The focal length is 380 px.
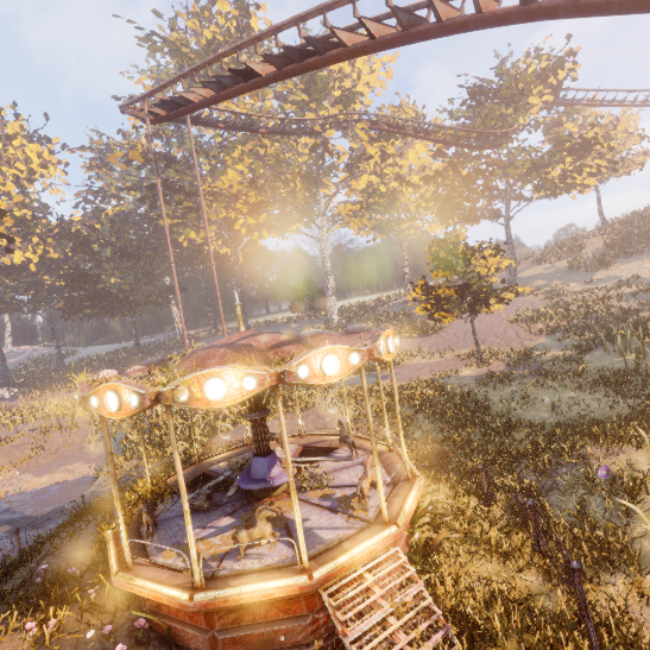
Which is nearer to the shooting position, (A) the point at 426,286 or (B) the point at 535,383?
(B) the point at 535,383

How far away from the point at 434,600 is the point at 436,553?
5.10 feet

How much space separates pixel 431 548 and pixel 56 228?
57743mm

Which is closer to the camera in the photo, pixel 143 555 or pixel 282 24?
pixel 143 555

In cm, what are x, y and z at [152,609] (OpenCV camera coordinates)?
(-346, 567, 747)

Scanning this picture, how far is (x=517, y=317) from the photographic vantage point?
28.6 metres

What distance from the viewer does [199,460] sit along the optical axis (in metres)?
12.7

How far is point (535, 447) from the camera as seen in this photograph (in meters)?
11.9

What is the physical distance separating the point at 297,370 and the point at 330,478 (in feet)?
17.3

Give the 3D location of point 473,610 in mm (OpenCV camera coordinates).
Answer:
(2873, 5559, 7664)

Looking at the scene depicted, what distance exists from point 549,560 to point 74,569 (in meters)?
10.7

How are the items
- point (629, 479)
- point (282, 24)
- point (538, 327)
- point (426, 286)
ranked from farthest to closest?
point (538, 327), point (426, 286), point (282, 24), point (629, 479)

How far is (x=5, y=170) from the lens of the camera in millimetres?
43966

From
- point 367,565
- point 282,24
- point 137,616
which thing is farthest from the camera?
point 282,24

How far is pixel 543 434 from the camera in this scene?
13.1 meters

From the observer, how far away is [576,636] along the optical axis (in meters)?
6.59

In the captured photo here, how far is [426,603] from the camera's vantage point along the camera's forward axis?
6821mm

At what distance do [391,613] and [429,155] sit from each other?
148ft

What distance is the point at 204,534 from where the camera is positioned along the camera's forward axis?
8.53 metres

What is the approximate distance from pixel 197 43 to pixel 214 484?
4926 centimetres

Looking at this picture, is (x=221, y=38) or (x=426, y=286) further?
(x=221, y=38)

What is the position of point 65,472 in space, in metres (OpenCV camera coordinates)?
(-13.28, 7.53, 18.81)

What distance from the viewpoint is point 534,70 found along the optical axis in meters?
32.6
